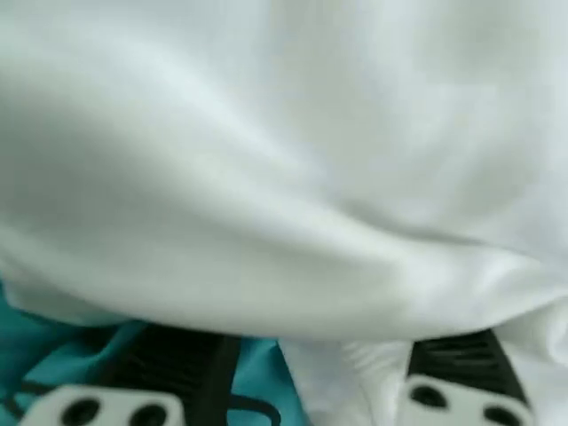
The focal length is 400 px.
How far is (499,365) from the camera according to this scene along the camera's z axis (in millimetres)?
111

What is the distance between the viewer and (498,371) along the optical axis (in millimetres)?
109

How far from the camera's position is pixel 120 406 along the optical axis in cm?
9.1

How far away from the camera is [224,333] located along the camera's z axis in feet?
0.41

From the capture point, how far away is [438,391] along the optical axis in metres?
0.10

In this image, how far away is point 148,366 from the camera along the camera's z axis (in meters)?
0.11

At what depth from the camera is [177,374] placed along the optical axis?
109 mm

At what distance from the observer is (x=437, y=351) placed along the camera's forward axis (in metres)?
0.12

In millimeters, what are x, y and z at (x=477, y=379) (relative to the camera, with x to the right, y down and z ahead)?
(51, 44, 107)

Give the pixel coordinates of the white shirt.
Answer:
(284,177)
